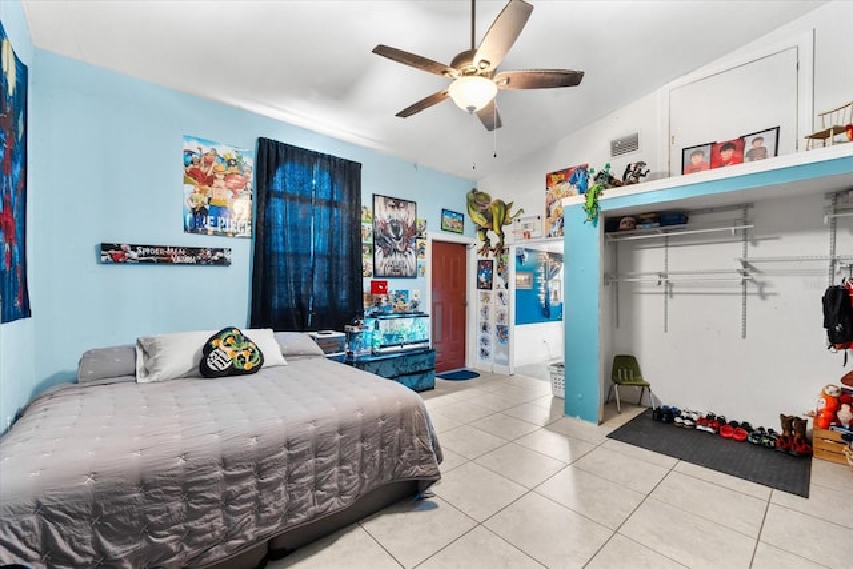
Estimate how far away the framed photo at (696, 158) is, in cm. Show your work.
Edge pixels: (696, 145), (696, 172)
Real size ≈ 25.5 cm
Size in pixels = 172 − 145 = 27 px
Focal length ≈ 350 px
Depth = focal length × real size / size in pixels = 350 × 25.5 / 27 = 330.6 cm
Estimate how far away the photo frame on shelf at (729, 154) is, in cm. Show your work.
Edge pixels: (710, 152), (744, 152)
Real size ≈ 29.3 cm
Size in pixels = 744 − 710 = 34 px
Depth = focal length × real size / size in pixels = 350 × 29.3 / 34 = 301.6 cm
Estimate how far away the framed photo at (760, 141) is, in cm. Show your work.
Edge pixels: (742, 136), (779, 136)
Real size ≈ 30.7 cm
Size in pixels = 779 − 742 = 37 px
Depth = focal length × real size / size in pixels = 350 × 30.7 / 37 = 290.4 cm
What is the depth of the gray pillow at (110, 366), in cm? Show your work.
Edge pixels: (77, 367), (135, 361)
Real size ≈ 39.7 cm
Size in pixels = √((135 − 77)² + (367 − 361)²) = 58 px
Depth = focal length × real size / size in pixels = 350 × 39.7 / 58 = 239.6 cm
